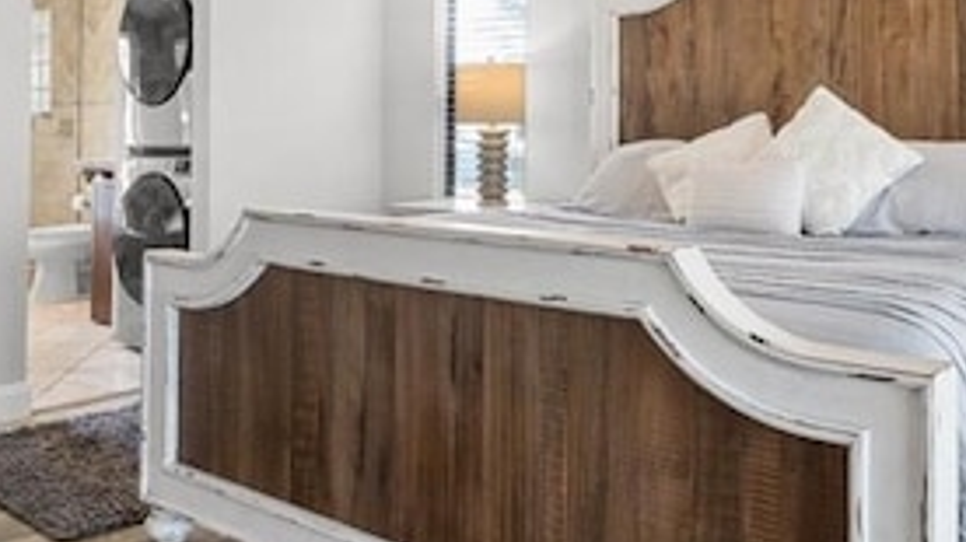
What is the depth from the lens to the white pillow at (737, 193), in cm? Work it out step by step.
Edges: (685, 195), (803, 205)
Physical size across the view ≈ 38.1 cm
Apparent size = sqrt((803 - 685)^2 + (205 - 195)^2) = 118 px
Focal length ≈ 1090 px
Depth = focal length * physical size / apparent size = 1090 * 38.1 / 118 = 351.9 cm
